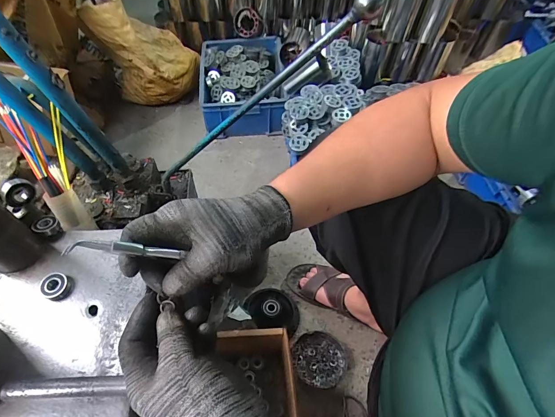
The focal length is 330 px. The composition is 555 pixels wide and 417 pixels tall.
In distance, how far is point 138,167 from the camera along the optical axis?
0.635 m

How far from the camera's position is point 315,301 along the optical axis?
2.783 feet

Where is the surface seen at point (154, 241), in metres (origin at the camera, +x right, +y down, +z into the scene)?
(-0.107, 0.029, 0.274)

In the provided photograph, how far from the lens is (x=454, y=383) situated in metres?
0.277

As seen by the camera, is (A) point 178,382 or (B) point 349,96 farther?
(B) point 349,96

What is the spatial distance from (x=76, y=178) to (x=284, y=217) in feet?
1.716

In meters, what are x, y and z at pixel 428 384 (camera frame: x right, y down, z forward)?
(0.138, 0.164, 0.309)

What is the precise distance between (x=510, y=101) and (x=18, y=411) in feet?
1.812

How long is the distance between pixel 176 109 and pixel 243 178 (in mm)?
452

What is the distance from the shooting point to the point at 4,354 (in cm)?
32.2

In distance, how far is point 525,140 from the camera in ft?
0.945

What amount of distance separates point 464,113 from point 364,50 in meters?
0.951

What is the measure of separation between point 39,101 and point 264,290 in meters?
0.613

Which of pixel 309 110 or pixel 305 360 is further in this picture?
pixel 309 110

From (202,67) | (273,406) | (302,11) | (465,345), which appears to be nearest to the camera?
(465,345)

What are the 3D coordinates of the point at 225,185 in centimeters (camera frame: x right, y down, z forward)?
(-18.3, -7.5, 111.1)

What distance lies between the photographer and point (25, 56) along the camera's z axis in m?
0.374

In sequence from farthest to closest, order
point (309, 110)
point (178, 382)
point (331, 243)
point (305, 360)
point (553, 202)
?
point (309, 110)
point (305, 360)
point (331, 243)
point (553, 202)
point (178, 382)

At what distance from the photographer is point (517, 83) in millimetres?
300

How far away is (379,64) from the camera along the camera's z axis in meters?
1.258

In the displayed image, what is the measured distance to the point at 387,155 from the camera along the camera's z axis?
36.4cm

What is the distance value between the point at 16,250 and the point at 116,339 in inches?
7.37
